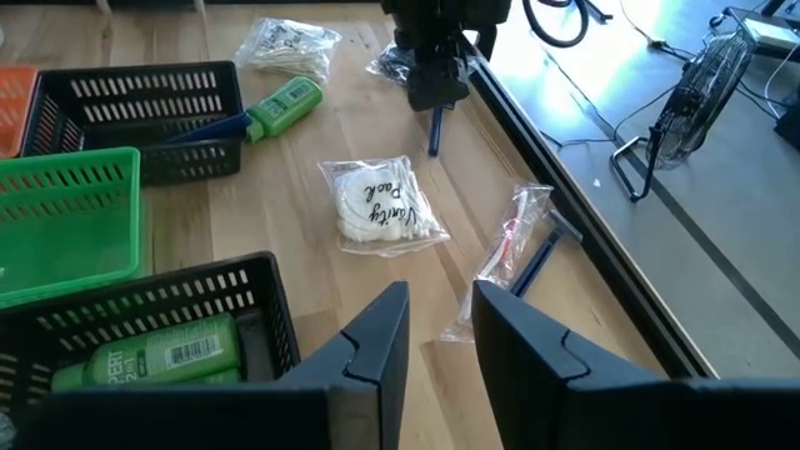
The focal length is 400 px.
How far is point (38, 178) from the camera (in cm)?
28.4
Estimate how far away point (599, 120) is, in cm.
200.6
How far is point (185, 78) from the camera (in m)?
0.375
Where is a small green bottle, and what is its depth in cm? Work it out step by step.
Position in the image: (290, 104)
Edge pixels: (271, 95), (290, 124)
Size in pixels = sqrt((290 - 271)^2 + (124 - 95)^2) = 35 px
True size ≈ 3.6 cm
Depth = focal length * true size / size in pixels = 400 * 3.6 / 35 = 41.1 cm
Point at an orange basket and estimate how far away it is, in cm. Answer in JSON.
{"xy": [18, 75], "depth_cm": 32.8}
